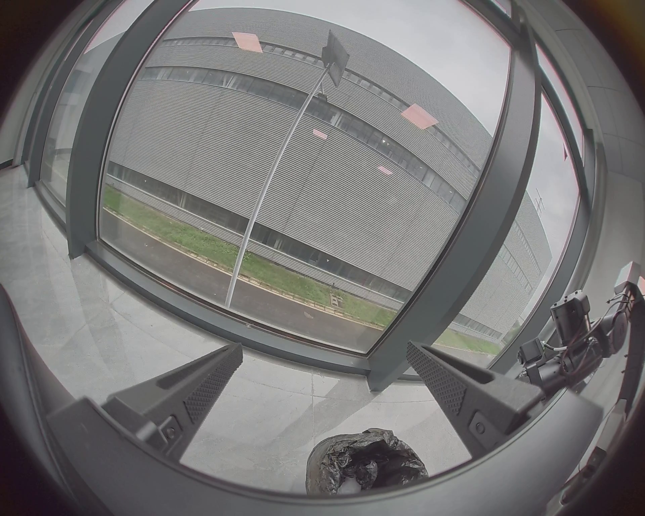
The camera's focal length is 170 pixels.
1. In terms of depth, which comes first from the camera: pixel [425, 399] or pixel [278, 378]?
pixel [278, 378]
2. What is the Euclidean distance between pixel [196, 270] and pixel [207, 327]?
roughly 21.0 cm
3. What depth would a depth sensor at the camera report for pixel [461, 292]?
roughly 44.8 cm
